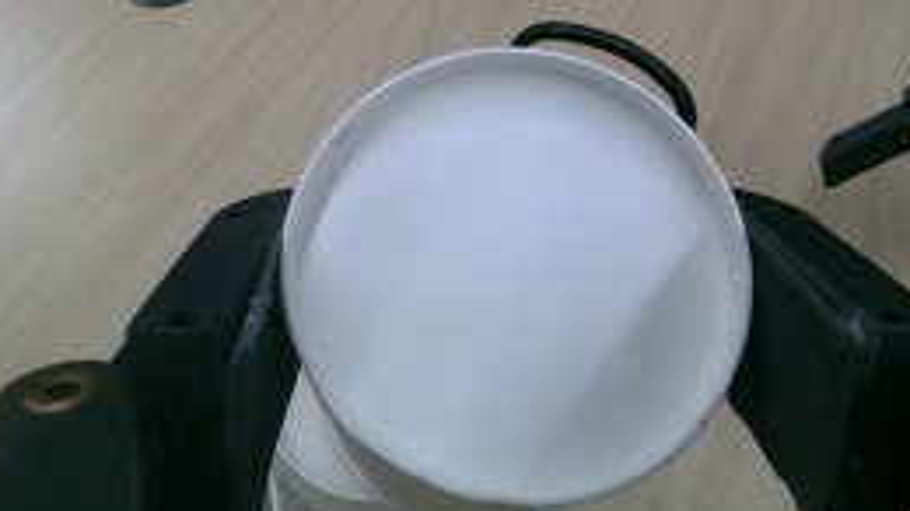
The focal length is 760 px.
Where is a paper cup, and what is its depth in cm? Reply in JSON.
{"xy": [516, 257], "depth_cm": 8.4}
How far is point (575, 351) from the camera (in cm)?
8.2
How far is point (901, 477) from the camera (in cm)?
7.2
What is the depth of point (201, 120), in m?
0.394
